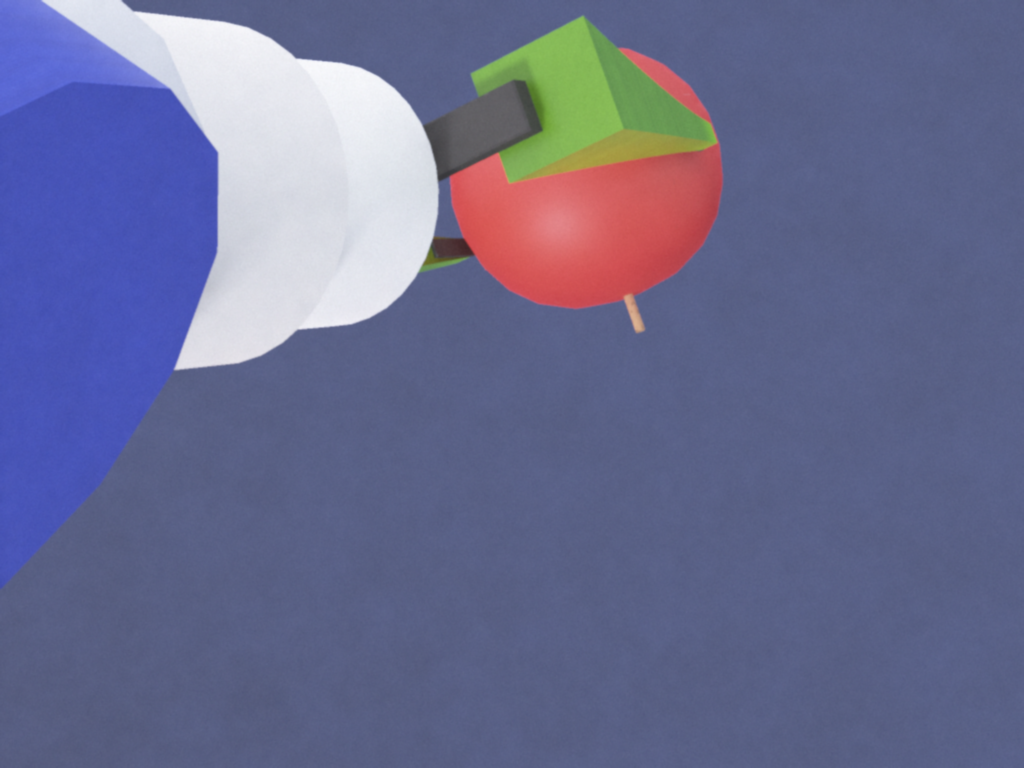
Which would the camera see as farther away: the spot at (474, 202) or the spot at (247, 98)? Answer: The spot at (474, 202).
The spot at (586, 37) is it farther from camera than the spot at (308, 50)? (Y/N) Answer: N.
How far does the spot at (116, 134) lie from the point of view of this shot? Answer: 29.1 cm.
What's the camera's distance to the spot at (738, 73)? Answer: 178.3 cm.
